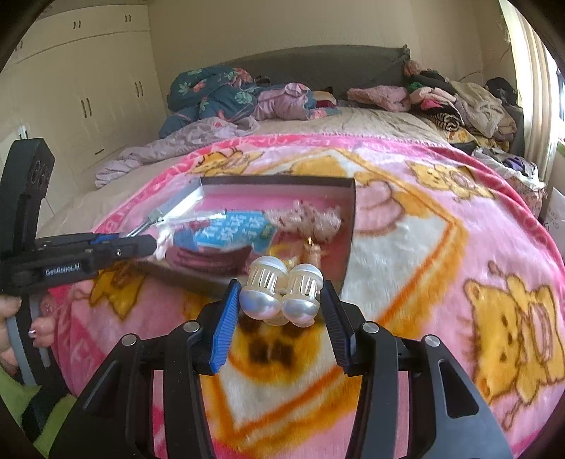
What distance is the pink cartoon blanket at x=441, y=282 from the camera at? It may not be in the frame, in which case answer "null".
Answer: ~180 mm.
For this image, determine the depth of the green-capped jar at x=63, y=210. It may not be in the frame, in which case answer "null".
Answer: null
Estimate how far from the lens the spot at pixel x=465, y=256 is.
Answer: ~201 mm.
